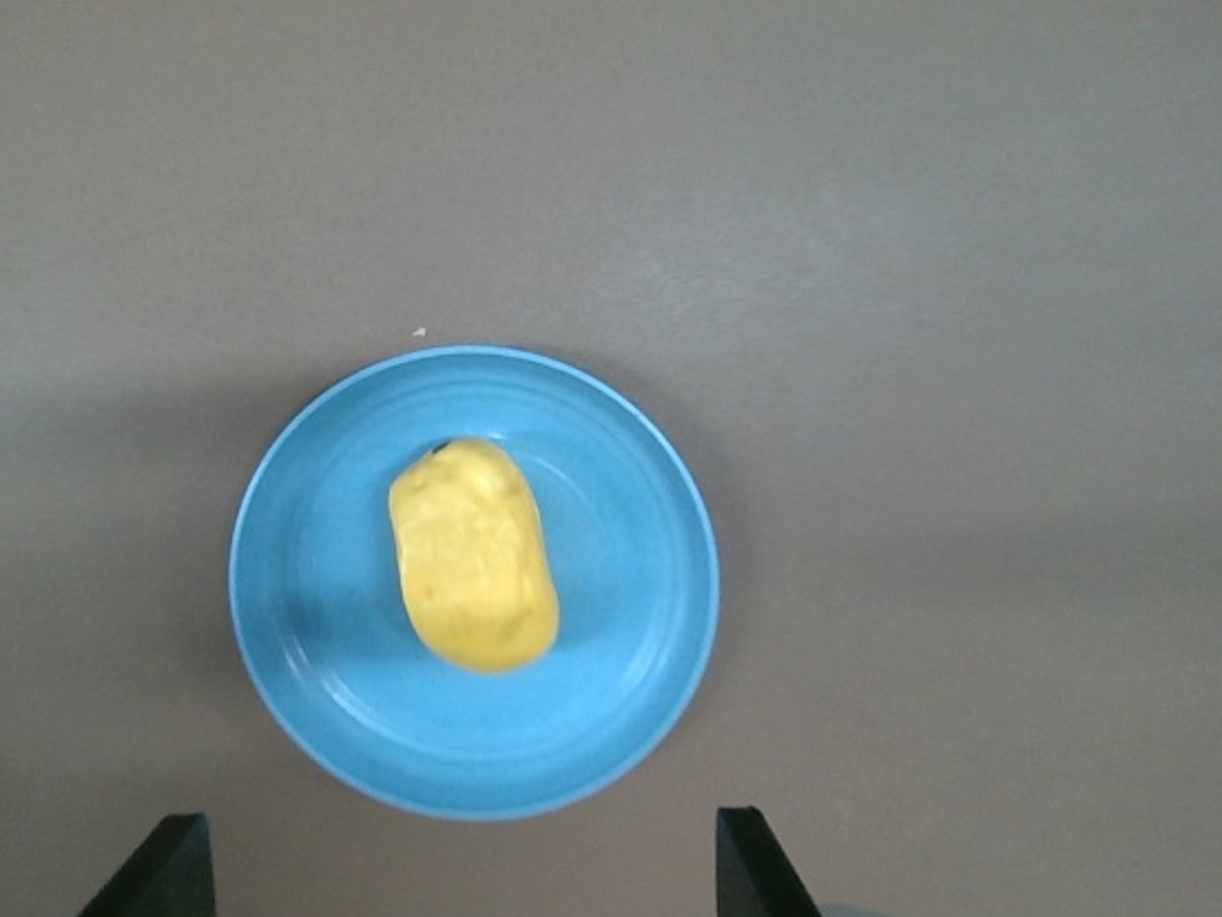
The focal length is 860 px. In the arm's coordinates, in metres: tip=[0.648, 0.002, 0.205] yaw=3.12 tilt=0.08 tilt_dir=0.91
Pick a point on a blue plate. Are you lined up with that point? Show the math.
Blue plate: at (435, 738)
Where the gripper would land: (508, 600)
Gap right in the image ≈ -0.034 m
Gap up in the image ≈ -0.072 m
Image right, in the arm's axes = (cos(yaw), sin(yaw)) = (cos(3.12), sin(3.12)) = (-1.000, 0.022)
Image up, in the arm's axes = (-sin(yaw), cos(yaw)) = (-0.022, -1.000)
Move = gap right · image right + gap up · image up = -0.034 · (-1.000, 0.022) + (-0.072) · (-0.022, -1.000) = (0.036, 0.071) m
Target = tip + move = (0.648, 0.002) + (0.036, 0.071) = (0.684, 0.073) m
Distance to move = √(0.036² + 0.071²) = 0.080 m
Lined up (within 0.02 m)? 0.080 ≥ 0.02, so no
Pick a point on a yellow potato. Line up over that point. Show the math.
Yellow potato: at (479, 590)
Where the gripper would land: (508, 600)
Gap right in the image ≈ -0.011 m
Gap up in the image ≈ 0.004 m
Image right, in the arm's axes = (cos(yaw), sin(yaw)) = (cos(3.12), sin(3.12)) = (-1.000, 0.022)
Image up, in the arm's axes = (-sin(yaw), cos(yaw)) = (-0.022, -1.000)
Move = gap right · image right + gap up · image up = -0.011 · (-1.000, 0.022) + 0.004 · (-0.022, -1.000) = (0.011, -0.004) m
Target = tip + move = (0.648, 0.002) + (0.011, -0.004) = (0.659, -0.002) m
Distance to move = √(0.011² + (-0.004)²) = 0.012 m
Lined up before the move (within 0.02 m)? 0.012 < 0.02, so yes
